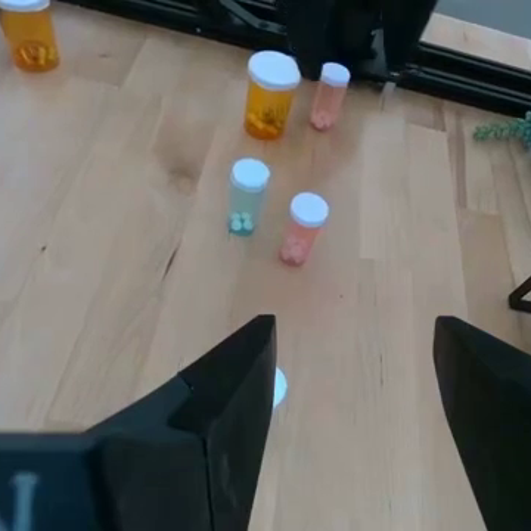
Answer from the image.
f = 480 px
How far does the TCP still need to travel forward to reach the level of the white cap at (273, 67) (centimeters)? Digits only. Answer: 34
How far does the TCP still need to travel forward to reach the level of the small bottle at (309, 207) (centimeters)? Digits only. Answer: 23
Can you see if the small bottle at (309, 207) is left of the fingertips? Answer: yes
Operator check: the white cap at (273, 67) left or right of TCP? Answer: left
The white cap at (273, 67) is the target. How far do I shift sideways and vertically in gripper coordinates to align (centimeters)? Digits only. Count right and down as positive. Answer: (-4, -7)
